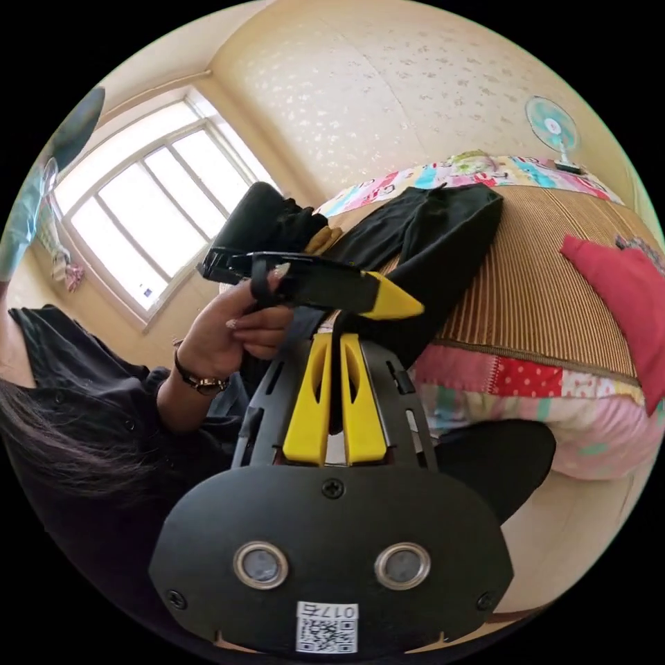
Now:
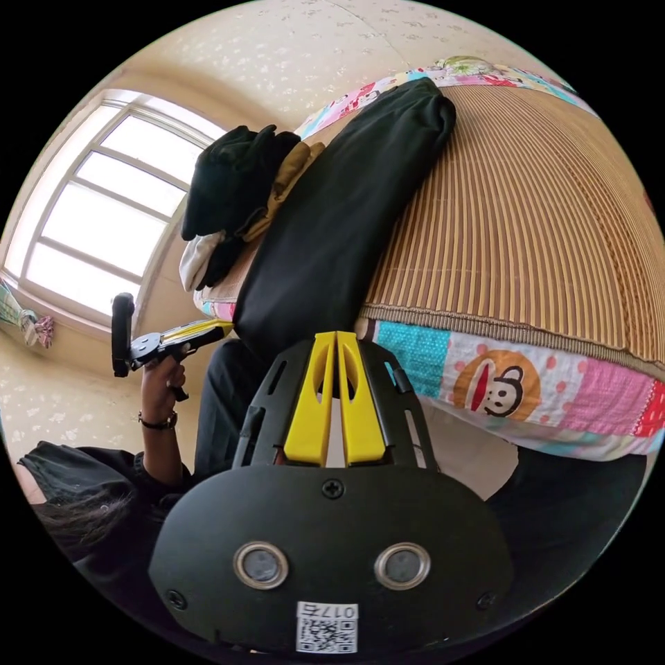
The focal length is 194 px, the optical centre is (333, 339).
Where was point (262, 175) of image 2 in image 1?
[299, 244]
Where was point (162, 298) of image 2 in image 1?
[184, 302]
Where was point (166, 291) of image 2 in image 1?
[190, 298]
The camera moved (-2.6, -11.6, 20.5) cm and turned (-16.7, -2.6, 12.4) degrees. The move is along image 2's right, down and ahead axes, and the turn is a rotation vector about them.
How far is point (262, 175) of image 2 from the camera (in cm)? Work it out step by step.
In image 1: (299, 244)
Lens distortion: too large to triangulate
Estimated depth: about 31.6 cm
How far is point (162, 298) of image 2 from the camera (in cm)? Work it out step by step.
In image 1: (184, 302)
Lens distortion: too large to triangulate
Estimated depth: about 100.4 cm
